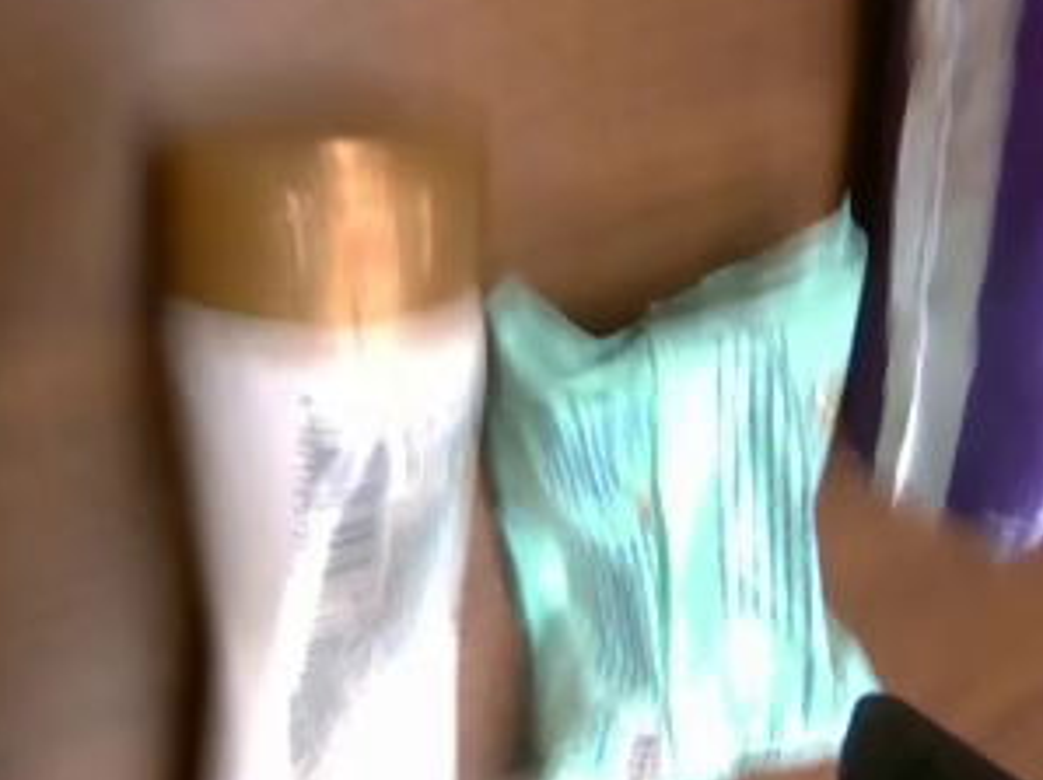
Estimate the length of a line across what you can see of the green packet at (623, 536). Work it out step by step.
True size ≈ 5.7 cm
Endpoints: (504, 539), (815, 532)
Apparent size = √((815 - 504)² + (539 - 532)²) = 311 px
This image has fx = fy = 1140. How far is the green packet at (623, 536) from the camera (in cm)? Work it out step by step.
Depth = focal length × true size / apparent size = 1140 × 5.7 / 311 = 20.9 cm
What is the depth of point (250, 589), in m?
0.182
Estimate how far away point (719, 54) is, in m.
0.214
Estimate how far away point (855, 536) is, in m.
0.258
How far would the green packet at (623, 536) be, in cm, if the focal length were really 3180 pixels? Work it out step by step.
Depth = focal length × true size / apparent size = 3180 × 5.7 / 311 = 58.3 cm
